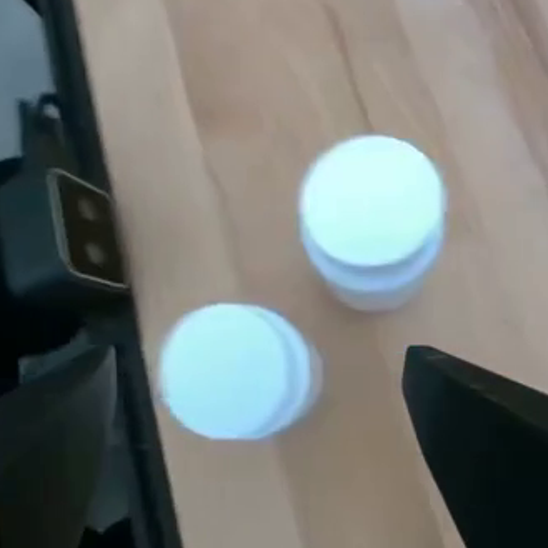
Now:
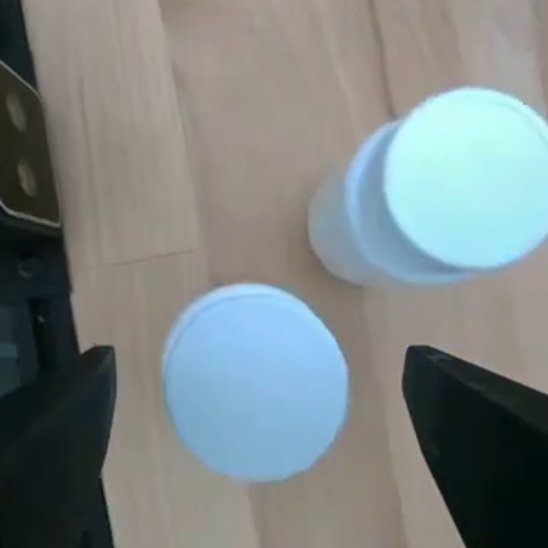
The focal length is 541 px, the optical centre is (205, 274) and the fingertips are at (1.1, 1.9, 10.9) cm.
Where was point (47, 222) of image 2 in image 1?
[112, 283]
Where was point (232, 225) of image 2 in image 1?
[260, 276]
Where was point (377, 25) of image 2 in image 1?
[364, 110]
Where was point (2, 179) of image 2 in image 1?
[75, 255]
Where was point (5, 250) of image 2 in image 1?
[95, 310]
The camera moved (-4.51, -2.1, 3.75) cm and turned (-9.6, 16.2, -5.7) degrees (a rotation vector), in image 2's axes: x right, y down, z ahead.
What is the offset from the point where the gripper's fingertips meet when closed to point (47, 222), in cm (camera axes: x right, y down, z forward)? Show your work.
Match in image 1: (112, 283)
Lens distortion: small
Corrected for the turn = (112, 283) rotated by (9.6, -16.2, 5.7) degrees = (-57, 169)
Disparity in x = -57 - 47 = -104 px
Pixels from centre = -57 - 205 = -262 px
Depth = (focal length * move right - pixels from centre * move ahead) / disparity = (541 * (-4.51) - (-262) * 3.75) / (-104) = (-2439.91 - (-982.5)) / (-104) = -1457.41 / (-104) = 14.0 cm
Right of the camera = (x - centre x) * depth / focal length = (47 - 205) * 14.0 / 541 = -4.1 cm
Down from the camera = (y - centre y) * depth / focal length = (222 - 274) * 14.0 / 541 = -1.3 cm
Offset = (right, down, depth) - fingertips = (-4.1, -1.3, 14.0) - (1.1, 1.9, 10.9) = (-5.2, -3.2, 3.1) cm
Is that point where the fingertips would close? no
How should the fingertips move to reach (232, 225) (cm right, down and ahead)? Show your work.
Match in image 1: (260, 276)
Lens distortion: small
Corrected for the turn = (260, 276) rotated by (9.6, -16.2, 5.7) degrees = (110, 181)
Disparity in x = 110 - 232 = -122 px
Pixels from centre = 110 - 205 = -95 px
Depth = (focal length * move right - pixels from centre * move ahead) / disparity = (541 * (-4.51) - (-95) * 3.75) / (-122) = (-2439.91 - (-356.25)) / (-122) = -2083.66 / (-122) = 17.1 cm
Right of the camera = (x - centre x) * depth / focal length = (232 - 205) * 17.1 / 541 = 0.9 cm
Down from the camera = (y - centre y) * depth / focal length = (225 - 274) * 17.1 / 541 = -1.5 cm
Offset = (right, down, depth) - fingertips = (0.9, -1.5, 17.1) - (1.1, 1.9, 10.9) = (-0.2, -3.4, 6.2) cm
Is that point where the fingertips would close? no
